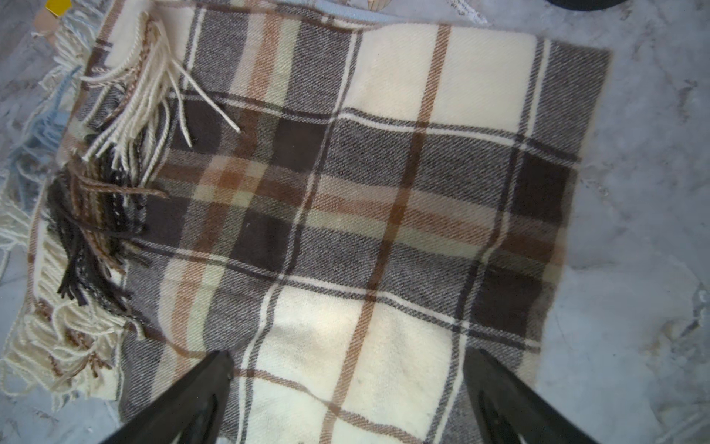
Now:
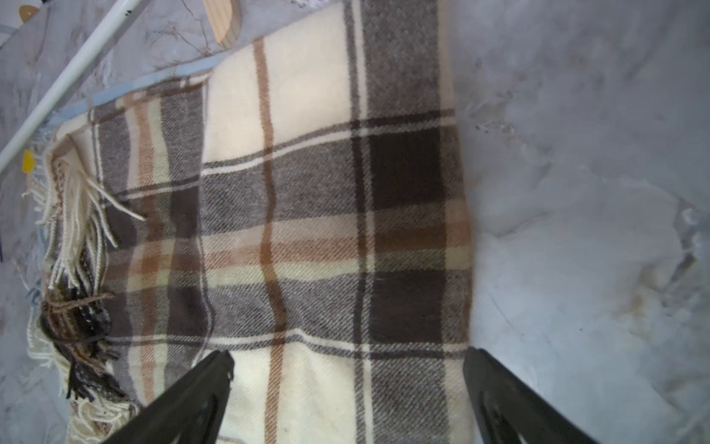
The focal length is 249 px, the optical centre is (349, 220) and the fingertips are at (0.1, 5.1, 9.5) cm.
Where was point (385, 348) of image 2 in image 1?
[481, 329]
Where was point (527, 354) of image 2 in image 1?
[570, 364]
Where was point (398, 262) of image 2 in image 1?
[508, 262]
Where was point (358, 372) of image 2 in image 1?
[454, 343]
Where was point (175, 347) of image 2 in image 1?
[234, 273]
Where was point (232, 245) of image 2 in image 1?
[348, 195]
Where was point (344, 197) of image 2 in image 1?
[492, 192]
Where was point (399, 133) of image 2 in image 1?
[544, 159]
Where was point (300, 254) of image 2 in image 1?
[431, 226]
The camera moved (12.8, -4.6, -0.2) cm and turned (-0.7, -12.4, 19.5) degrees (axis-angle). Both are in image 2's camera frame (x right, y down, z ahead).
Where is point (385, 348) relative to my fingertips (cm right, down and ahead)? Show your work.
Match in image 1: (481, 329)
Lens distortion: small
Corrected for the turn = (481, 329) rotated by (0.7, 12.4, -19.5) degrees = (595, 275)
Disparity in x = 595 − 385 = 210 px
Pixels from centre = 595 − 349 = 246 px
Depth = (focal length × move right − pixels from centre × move ahead) / disparity = (249 × 12.8 − 246 × (-0.2)) / 210 = (3187.2 − (-49.2)) / 210 = 3236.4 / 210 = 15.4 cm
Right of the camera ≈ 2.2 cm
Down from the camera ≈ 7.4 cm
Offset = (right, down, depth) − fingertips = (2.2, 7.4, 15.4) − (0.1, 5.1, 9.5) = (2.1, 2.3, 5.9) cm
Would the fingertips close on that exact spot? no
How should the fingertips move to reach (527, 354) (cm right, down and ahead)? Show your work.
Match in image 1: (570, 364)
Lens distortion: small
Corrected for the turn = (570, 364) rotated by (0.7, 12.4, -19.5) degrees = (741, 286)
Disparity in x = 741 − 527 = 214 px
Pixels from centre = 741 − 349 = 392 px
Depth = (focal length × move right − pixels from centre × move ahead) / disparity = (249 × 12.8 − 392 × (-0.2)) / 214 = (3187.2 − (-78.4)) / 214 = 3265.6 / 214 = 15.3 cm
Right of the camera ≈ 11.0 cm
Down from the camera ≈ 7.7 cm
Offset = (right, down, depth) − fingertips = (11.0, 7.7, 15.3) − (0.1, 5.1, 9.5) = (10.9, 2.6, 5.8) cm
Would the fingertips close on that exact spot? no
